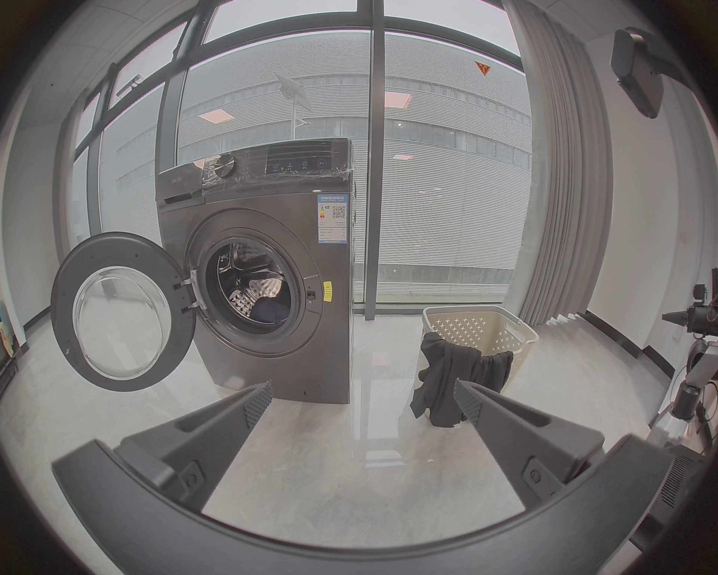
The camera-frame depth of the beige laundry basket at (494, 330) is 27.8 inches.
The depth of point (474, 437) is 20.2 inches.
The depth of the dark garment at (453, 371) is 17.5 inches.
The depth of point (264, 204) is 15.9 inches.
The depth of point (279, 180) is 14.9 inches.
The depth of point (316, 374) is 23.6 inches.
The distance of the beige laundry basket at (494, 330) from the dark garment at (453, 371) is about 16.6 inches.
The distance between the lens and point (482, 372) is 17.9 inches.
